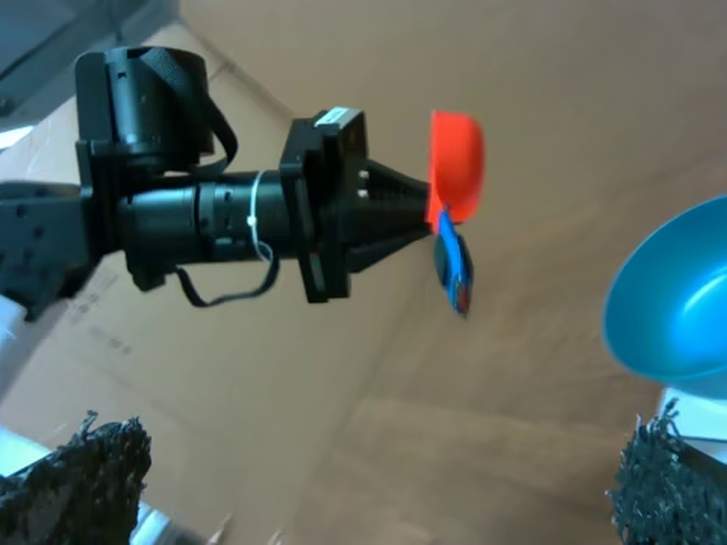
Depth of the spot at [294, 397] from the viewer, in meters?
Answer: Its depth is about 0.995 m.
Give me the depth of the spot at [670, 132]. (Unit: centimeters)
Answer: Around 57.9 cm.
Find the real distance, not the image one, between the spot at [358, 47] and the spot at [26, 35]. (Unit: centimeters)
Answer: Looks like 334.6 cm.
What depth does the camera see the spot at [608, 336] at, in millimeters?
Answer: Roughly 391 mm.
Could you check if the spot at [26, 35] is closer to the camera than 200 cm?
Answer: no
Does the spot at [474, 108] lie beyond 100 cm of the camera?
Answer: no
